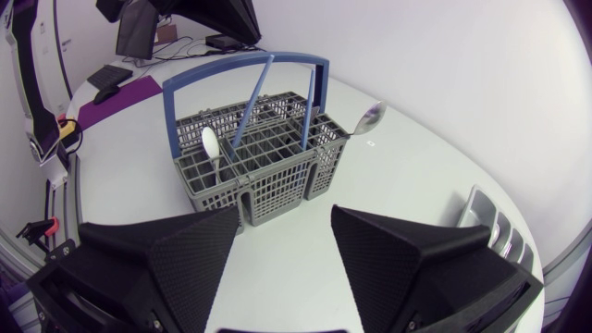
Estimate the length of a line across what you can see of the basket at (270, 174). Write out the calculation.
Actual size: about 18.1 cm
Opposite edges: (243, 101), (285, 211)
Size in the image = sqrt((285 - 243)^2 + (211 - 101)^2) = 118 px
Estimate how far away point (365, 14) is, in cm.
55.7
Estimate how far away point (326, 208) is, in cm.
33.3
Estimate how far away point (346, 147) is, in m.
0.457
